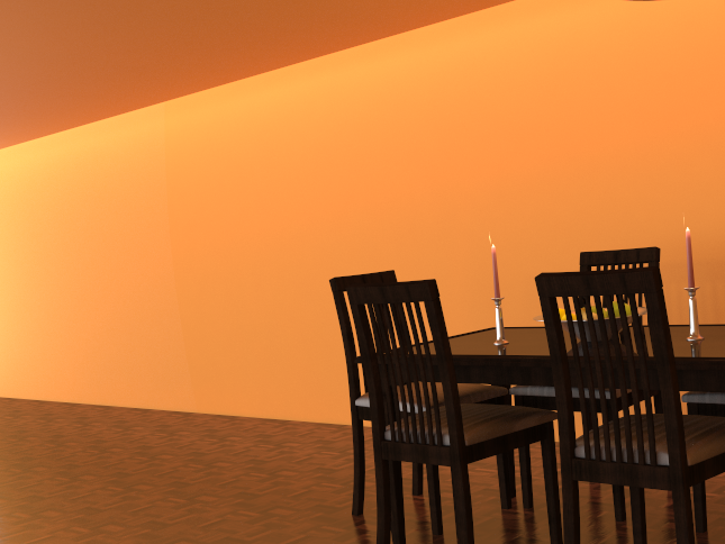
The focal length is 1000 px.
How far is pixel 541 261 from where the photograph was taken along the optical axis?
416cm

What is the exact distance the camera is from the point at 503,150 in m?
4.24

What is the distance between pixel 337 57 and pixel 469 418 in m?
2.65

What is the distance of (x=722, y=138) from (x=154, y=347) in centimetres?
365

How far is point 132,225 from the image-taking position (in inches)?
240

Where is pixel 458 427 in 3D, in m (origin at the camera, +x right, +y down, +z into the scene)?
(0.24, 0.39, 2.47)

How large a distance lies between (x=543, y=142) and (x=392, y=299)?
1833mm

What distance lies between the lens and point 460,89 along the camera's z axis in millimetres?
4359

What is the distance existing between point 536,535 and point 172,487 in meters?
1.65

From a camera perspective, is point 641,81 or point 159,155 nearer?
point 641,81

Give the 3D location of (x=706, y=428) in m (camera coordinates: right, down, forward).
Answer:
(0.77, 0.35, 2.25)

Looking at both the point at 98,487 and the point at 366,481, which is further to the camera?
the point at 98,487

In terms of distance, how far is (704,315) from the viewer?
3707mm

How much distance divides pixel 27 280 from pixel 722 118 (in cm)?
505

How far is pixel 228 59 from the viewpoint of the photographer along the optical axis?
4.16 m

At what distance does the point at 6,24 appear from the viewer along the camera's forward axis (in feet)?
10.5

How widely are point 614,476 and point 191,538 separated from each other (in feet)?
5.10

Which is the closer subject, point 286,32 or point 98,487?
point 286,32

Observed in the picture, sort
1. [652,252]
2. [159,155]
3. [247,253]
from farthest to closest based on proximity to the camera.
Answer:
[159,155] > [247,253] > [652,252]

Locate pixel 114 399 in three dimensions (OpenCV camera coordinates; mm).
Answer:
(-1624, 833, 6422)

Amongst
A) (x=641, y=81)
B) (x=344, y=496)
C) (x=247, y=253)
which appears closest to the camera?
(x=344, y=496)

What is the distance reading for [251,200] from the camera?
5.34 metres

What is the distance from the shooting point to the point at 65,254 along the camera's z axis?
665cm
